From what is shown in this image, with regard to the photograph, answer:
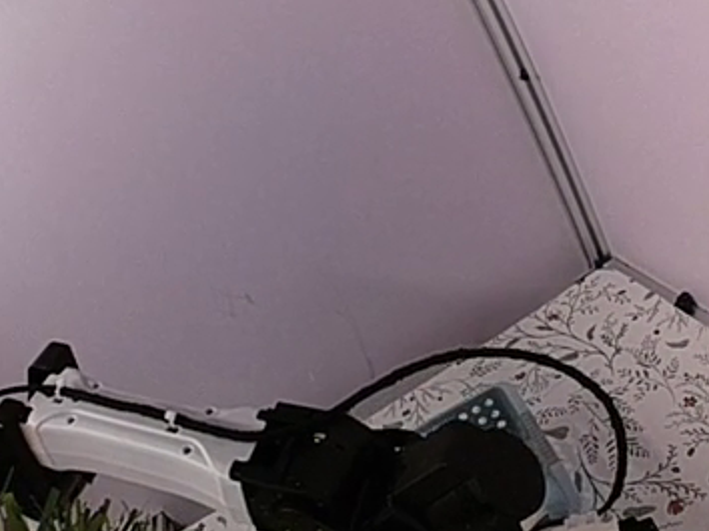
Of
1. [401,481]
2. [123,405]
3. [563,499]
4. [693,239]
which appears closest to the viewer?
[401,481]

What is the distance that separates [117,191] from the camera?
78.0 cm

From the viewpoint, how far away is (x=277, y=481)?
1.276ft

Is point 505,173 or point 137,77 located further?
point 505,173

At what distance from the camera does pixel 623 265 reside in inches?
34.31

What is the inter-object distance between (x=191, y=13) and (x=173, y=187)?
0.20 m

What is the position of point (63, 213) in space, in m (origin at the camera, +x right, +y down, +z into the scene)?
(-0.351, -0.063, 0.772)

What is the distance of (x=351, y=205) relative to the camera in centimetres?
85.2

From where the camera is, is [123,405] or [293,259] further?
[293,259]

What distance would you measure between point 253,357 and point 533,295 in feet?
1.32

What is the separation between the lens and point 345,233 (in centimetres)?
86.3

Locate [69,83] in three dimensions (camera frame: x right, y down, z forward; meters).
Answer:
(-0.333, -0.209, 0.727)

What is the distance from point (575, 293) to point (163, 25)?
2.012 feet

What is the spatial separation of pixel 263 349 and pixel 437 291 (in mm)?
246

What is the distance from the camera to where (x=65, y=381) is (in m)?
0.47

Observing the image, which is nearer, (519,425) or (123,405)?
(123,405)

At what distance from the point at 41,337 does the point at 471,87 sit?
0.63 m

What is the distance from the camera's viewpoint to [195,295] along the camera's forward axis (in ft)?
2.77

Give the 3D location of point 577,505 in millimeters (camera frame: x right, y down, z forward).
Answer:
(201, 220, 573)

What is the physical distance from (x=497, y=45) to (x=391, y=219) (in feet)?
0.85

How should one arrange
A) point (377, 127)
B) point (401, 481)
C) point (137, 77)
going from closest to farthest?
point (401, 481), point (137, 77), point (377, 127)

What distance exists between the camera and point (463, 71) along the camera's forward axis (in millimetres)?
828

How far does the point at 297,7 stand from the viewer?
0.76 metres
